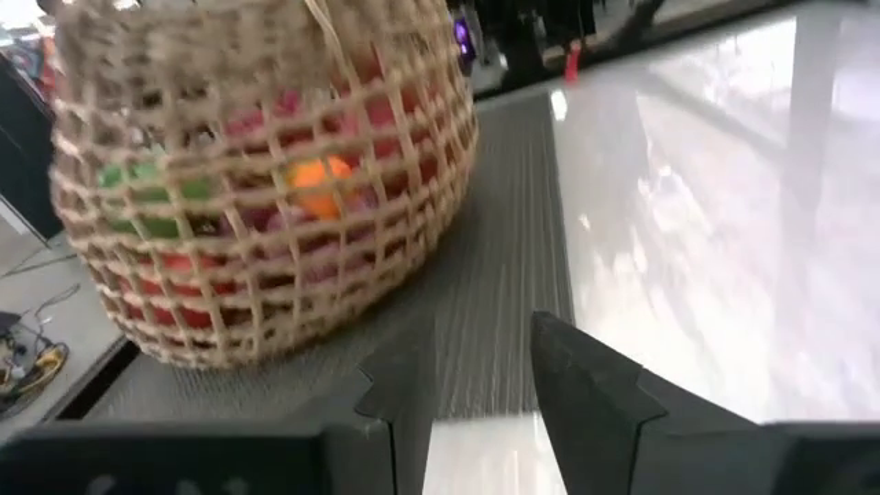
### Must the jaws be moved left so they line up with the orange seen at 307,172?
Yes

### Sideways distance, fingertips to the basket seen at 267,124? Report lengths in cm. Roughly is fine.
10 to the left

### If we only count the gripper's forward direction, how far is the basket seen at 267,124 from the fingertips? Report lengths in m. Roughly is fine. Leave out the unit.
0.14

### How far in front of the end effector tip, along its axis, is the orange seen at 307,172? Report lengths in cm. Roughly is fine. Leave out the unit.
15

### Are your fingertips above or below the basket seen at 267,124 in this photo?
Below

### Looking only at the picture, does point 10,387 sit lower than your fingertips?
Yes

